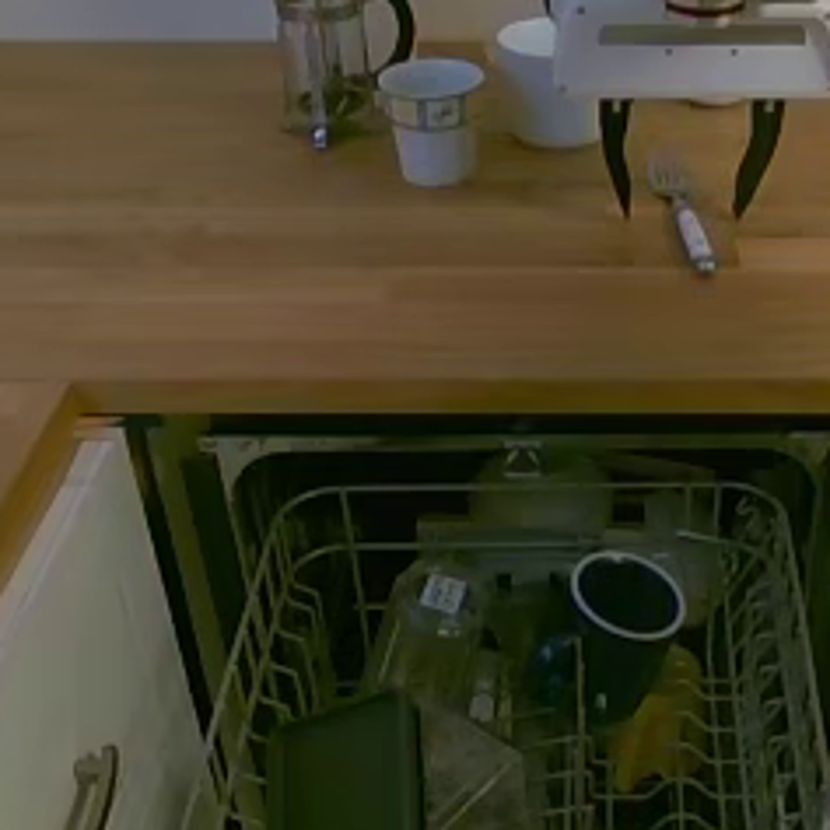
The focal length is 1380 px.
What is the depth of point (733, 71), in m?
0.951
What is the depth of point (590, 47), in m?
0.937
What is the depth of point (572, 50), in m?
0.938
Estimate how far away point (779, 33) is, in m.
0.937
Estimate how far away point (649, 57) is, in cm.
94.3
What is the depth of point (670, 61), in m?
0.945
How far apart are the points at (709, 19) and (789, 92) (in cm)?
8.6
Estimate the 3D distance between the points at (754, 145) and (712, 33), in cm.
9.2
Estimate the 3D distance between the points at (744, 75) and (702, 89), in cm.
3.0
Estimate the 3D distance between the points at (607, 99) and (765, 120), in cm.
11.4
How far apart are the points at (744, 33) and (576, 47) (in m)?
0.114
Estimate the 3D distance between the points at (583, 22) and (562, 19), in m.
0.014
